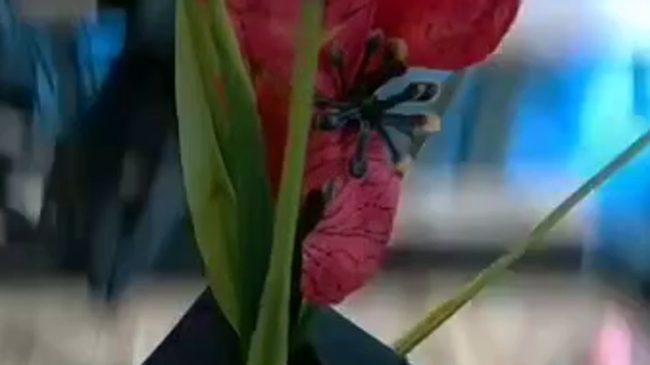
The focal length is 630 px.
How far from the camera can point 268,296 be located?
86mm

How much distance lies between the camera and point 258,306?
91mm

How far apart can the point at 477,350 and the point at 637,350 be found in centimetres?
13.6

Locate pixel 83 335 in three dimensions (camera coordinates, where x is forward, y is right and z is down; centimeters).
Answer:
(52.2, -21.4, 13.6)

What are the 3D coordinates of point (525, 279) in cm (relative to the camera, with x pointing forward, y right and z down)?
(64.5, 19.0, 9.5)

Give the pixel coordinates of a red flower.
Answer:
[335,81]

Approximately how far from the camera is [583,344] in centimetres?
58.4

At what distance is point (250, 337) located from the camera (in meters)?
0.087

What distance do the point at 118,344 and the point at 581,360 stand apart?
1.296 ft

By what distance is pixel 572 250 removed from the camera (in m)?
0.672

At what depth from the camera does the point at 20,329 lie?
1.696 feet

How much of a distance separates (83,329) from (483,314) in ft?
1.203

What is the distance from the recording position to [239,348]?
79 millimetres

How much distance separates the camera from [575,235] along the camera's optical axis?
0.705 metres
